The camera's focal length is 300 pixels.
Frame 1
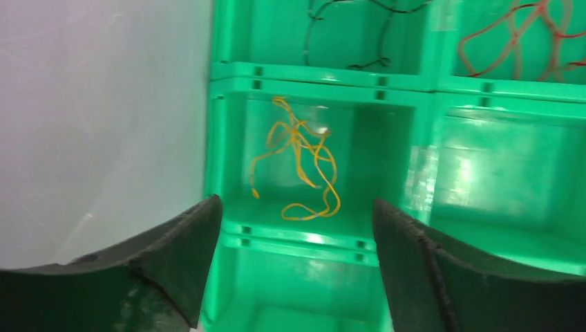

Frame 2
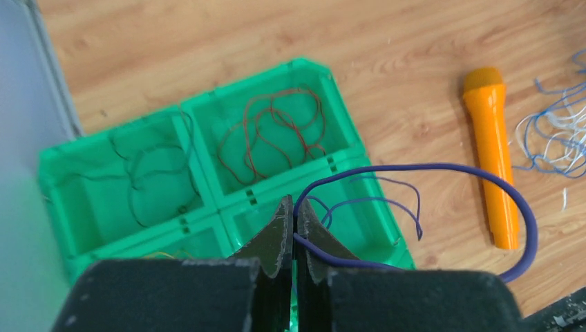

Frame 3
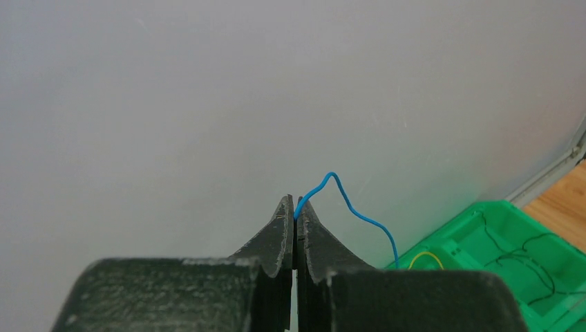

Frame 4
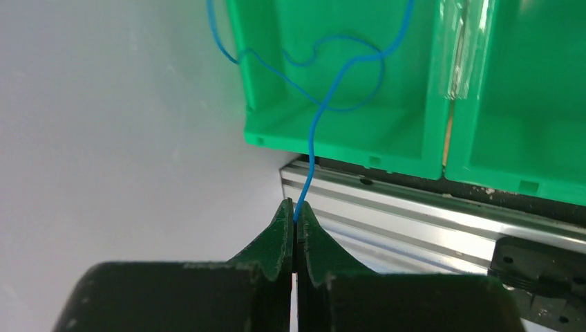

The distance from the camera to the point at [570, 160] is 13.7 centimeters.
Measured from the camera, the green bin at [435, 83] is 13.2 centimeters away.
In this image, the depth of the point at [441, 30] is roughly 12.2 centimeters.
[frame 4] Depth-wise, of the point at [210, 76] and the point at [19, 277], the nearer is the point at [19, 277].
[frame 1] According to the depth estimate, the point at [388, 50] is 27.7 centimeters from the camera.
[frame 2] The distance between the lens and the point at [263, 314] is 3.8 centimeters.
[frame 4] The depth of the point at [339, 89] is 24.6 centimeters.
